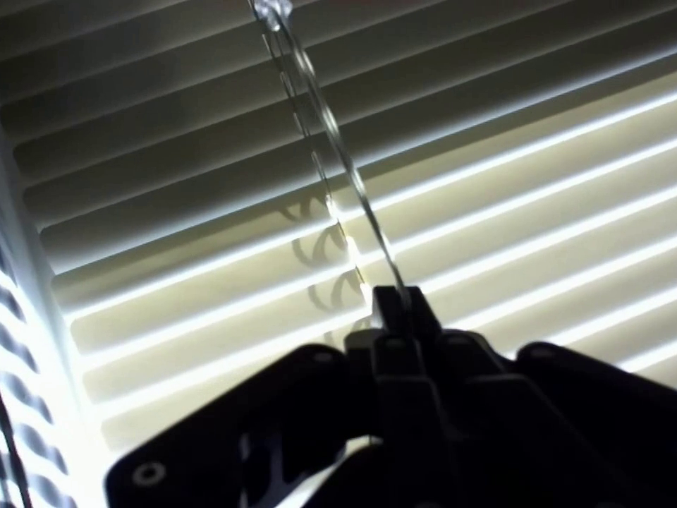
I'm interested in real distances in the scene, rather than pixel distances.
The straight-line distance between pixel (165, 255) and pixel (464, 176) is 14.5 cm.
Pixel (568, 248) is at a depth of 25.3 cm.
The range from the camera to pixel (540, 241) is 25.2 cm.
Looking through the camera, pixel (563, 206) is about 25.4 cm away.
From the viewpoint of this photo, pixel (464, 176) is 25.1 cm away.
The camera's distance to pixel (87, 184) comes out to 23.4 cm.
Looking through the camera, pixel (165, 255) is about 23.3 cm away.
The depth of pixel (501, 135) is 25.5 cm.
